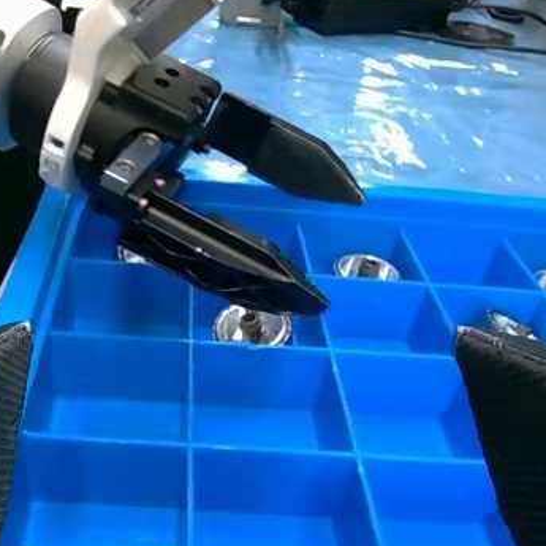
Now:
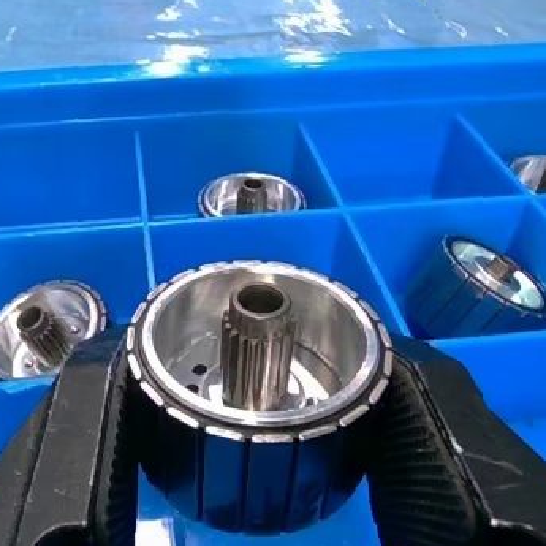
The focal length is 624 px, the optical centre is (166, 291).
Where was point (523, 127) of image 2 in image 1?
[545, 251]
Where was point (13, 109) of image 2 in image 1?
[228, 195]
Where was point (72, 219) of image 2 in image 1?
hidden
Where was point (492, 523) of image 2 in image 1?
on the gripper
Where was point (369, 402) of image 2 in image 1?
moved
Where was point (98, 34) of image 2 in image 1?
hidden
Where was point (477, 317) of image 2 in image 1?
hidden
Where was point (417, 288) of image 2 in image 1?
hidden
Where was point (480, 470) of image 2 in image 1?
on the gripper
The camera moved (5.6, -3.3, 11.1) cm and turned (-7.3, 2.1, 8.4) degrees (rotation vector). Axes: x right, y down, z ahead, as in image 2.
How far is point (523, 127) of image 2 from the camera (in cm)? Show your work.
Match in image 1: (545, 251)
Lens distortion: too large to triangulate
Estimated depth ≈ 20.6 cm
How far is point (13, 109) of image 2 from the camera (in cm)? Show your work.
Match in image 1: (228, 195)
Lens distortion: small
Without the rotation = (228, 195) rotated by (7.3, -2.1, -8.4) degrees = (186, 106)
Shift in x = 186 - 13 = 173 px
Pixels from centre = 186 - 166 = 20 px
Depth = (focal length × move right - pixels from centre × move ahead) / shift = (624 × 5.6 - 20 × 11.1) / 173 = (3494.4 - 222) / 173 = 3272.4 / 173 = 18.9 cm
